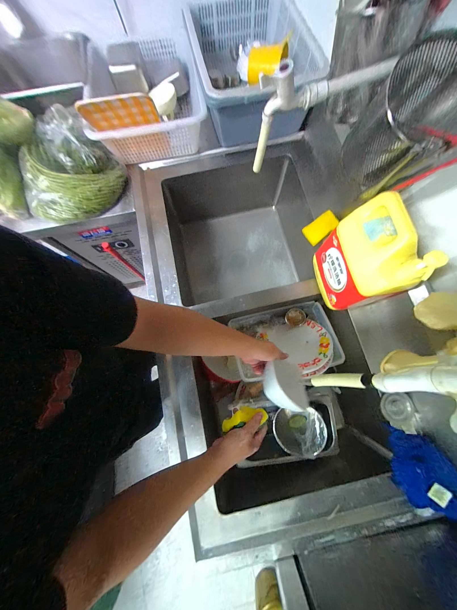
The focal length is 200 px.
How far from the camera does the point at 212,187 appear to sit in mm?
840

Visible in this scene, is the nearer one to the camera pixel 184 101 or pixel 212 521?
pixel 212 521

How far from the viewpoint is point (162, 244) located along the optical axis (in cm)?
67.7

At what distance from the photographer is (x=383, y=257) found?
400 millimetres

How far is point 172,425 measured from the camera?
0.539m

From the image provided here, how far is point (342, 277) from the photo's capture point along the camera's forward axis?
0.490 meters

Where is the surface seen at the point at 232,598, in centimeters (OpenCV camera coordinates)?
(1.9, 156.3, 105.1)

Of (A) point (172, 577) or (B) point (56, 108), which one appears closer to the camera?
(B) point (56, 108)

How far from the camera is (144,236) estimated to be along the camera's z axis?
674 millimetres

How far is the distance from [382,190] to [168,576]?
2.021 meters

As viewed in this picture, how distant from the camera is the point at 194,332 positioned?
0.380 meters

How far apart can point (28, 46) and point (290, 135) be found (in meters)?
1.013

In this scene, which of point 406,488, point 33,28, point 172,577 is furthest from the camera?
point 172,577

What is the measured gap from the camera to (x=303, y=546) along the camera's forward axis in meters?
0.470

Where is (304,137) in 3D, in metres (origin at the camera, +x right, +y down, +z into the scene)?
(0.295, -0.649, 0.766)

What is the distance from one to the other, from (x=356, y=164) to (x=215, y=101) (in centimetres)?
45.3

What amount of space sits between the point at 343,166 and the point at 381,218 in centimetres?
17.4

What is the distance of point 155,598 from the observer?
110.1 cm

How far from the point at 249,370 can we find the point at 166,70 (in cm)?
130.2

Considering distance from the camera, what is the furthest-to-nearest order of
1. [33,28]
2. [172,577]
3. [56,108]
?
[172,577], [33,28], [56,108]

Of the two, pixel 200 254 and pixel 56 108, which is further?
pixel 200 254

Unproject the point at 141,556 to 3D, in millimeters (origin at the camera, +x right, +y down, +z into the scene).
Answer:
(-131, 381, 299)

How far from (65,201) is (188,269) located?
50.8 centimetres
